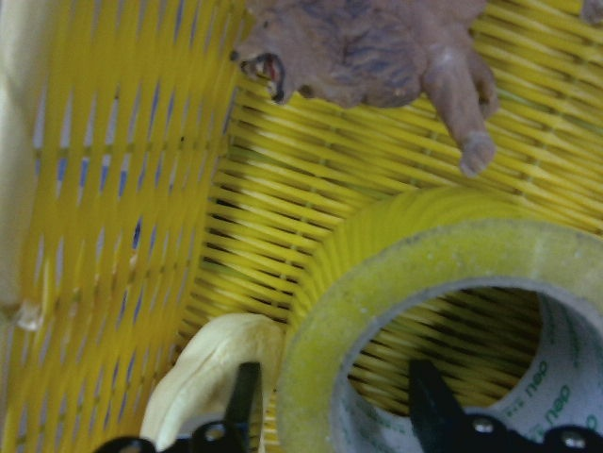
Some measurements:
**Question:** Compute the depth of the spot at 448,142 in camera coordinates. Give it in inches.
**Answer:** 5.8 inches

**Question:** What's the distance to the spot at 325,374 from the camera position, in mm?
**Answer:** 116 millimetres

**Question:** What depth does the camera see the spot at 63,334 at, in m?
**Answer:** 0.119 metres

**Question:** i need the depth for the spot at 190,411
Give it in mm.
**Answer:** 133 millimetres

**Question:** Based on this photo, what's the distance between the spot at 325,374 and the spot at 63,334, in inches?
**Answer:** 2.8 inches

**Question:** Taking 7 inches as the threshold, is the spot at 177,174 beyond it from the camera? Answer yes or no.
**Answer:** No

